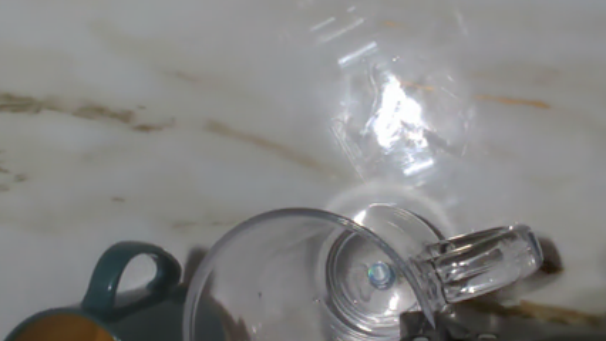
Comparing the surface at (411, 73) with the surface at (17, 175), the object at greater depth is the surface at (17, 175).
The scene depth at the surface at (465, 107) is 343 millimeters.
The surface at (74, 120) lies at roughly 414 millimeters from the camera.
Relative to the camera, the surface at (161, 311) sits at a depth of 324 millimeters.
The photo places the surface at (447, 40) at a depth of 347 millimeters.
